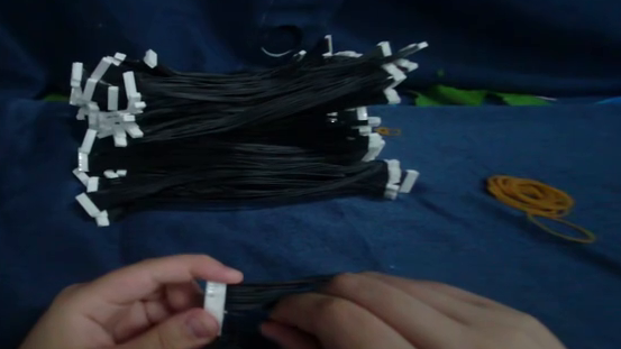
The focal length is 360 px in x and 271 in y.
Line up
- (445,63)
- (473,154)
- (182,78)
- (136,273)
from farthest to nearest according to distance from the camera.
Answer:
(445,63), (473,154), (182,78), (136,273)

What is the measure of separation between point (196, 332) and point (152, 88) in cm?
24.4

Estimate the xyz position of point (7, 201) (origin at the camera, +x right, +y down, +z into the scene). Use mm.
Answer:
(-254, 35, 246)

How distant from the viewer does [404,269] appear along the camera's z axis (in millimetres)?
305

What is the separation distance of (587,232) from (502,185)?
0.071 metres

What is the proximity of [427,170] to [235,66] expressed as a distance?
264 mm

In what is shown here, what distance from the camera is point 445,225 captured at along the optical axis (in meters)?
0.361

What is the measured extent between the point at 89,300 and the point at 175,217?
0.495ft

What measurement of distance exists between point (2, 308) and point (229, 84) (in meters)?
0.294

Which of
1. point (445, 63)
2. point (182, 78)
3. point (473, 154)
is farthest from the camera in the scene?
point (445, 63)

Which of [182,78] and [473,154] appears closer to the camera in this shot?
[182,78]

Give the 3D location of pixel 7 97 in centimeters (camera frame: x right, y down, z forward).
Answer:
(-37.5, -13.1, 35.4)

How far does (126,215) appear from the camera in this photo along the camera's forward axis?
0.881ft

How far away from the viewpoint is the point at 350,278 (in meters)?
0.158

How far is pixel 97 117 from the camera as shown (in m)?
0.292

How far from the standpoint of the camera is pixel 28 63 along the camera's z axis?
327mm

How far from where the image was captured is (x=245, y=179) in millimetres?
315

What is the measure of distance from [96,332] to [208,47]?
0.396 metres

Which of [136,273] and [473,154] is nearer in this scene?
[136,273]

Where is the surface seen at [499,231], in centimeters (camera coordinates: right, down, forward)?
(13.9, 5.9, 36.8)

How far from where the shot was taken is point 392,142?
1.538ft

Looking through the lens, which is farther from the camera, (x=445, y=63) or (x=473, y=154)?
(x=445, y=63)

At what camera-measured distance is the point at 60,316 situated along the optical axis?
0.437 ft
